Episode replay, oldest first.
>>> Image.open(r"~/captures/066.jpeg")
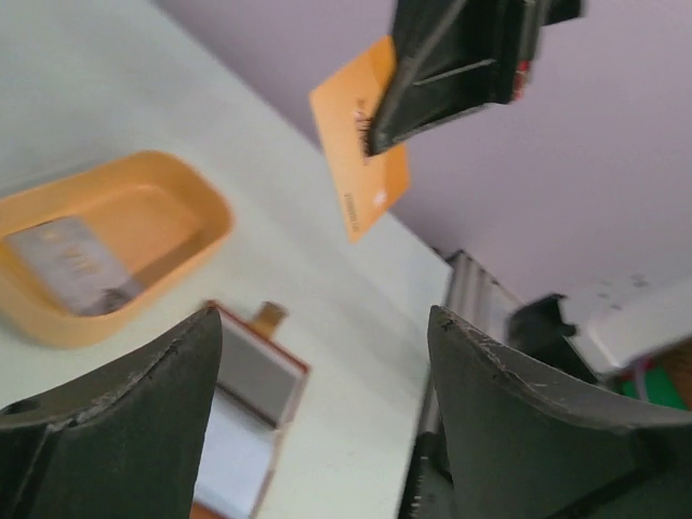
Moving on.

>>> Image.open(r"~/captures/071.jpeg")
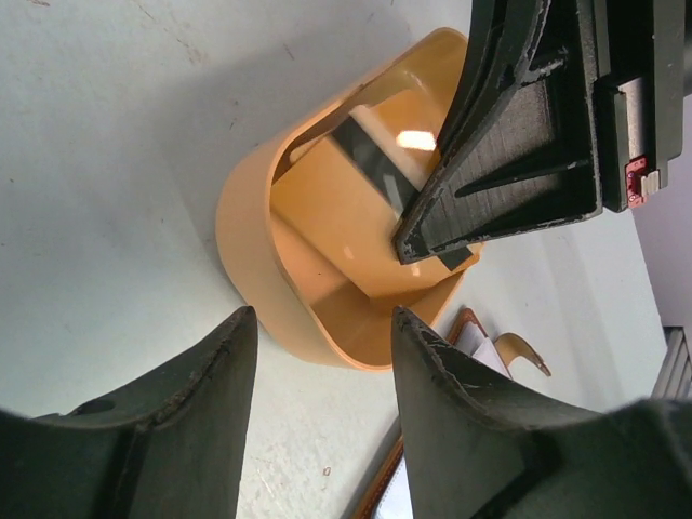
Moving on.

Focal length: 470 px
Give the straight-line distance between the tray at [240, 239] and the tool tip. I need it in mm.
About 41 millimetres.
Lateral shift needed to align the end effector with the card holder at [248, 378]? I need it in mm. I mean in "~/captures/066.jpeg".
For the card holder at [248, 378]: 59 millimetres to the left.
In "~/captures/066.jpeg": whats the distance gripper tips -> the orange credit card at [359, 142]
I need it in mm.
That's about 98 millimetres.
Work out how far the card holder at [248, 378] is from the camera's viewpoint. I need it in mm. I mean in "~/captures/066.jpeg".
Roughly 349 millimetres from the viewpoint.
